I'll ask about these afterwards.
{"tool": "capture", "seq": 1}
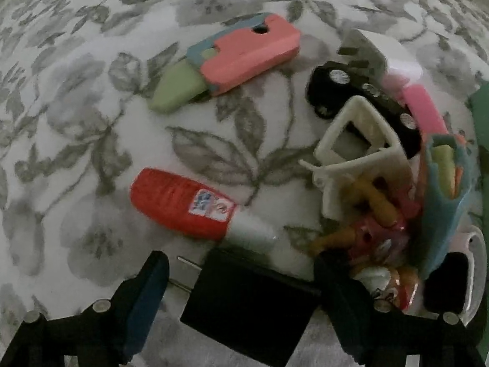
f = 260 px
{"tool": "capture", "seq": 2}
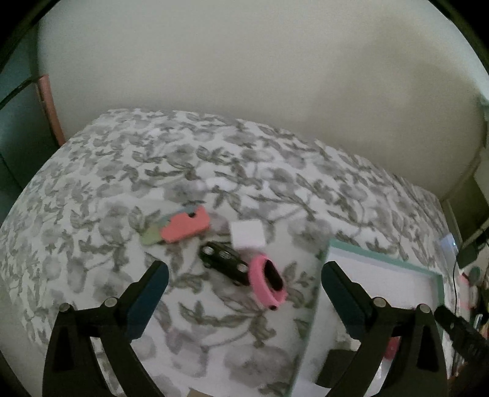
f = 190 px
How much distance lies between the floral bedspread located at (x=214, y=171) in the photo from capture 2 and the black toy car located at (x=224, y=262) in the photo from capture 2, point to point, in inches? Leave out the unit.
7.3

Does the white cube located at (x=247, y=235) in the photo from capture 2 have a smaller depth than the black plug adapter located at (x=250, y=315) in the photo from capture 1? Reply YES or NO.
NO

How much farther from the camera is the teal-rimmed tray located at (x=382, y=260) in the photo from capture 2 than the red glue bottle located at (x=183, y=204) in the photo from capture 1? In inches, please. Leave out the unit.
4.2

